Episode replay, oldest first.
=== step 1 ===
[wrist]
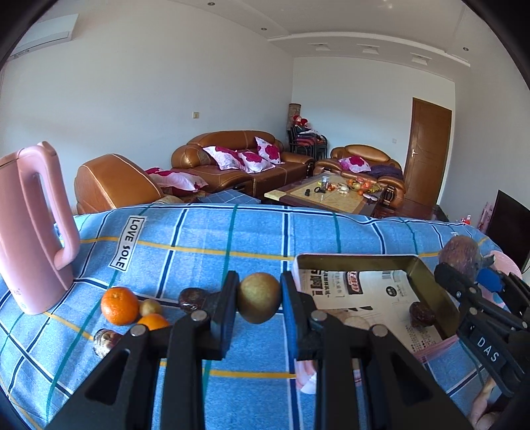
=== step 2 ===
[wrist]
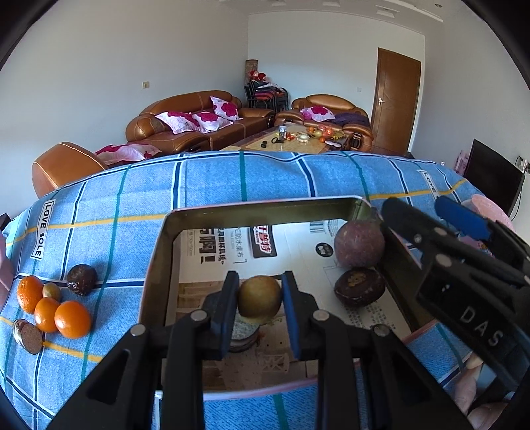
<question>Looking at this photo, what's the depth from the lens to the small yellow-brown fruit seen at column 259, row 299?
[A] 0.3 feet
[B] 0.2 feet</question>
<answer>[A]</answer>
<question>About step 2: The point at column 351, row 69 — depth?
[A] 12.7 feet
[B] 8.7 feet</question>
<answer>[B]</answer>
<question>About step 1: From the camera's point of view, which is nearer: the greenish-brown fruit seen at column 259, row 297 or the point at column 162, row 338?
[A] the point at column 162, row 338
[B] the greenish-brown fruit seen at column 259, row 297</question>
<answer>[A]</answer>
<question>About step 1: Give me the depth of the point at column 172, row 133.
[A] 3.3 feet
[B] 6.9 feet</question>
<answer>[B]</answer>
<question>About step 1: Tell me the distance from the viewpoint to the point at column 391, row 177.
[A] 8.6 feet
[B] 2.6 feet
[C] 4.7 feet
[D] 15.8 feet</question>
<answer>[A]</answer>
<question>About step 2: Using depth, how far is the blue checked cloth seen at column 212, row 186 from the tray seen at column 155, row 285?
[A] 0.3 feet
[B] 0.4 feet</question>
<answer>[B]</answer>
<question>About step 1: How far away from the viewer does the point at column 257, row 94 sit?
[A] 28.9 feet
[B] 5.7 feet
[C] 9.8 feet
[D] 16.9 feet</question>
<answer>[C]</answer>
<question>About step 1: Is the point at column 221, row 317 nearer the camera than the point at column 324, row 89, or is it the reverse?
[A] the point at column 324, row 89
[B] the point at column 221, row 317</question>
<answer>[B]</answer>
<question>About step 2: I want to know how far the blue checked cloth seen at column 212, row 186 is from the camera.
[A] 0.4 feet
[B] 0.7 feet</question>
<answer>[B]</answer>
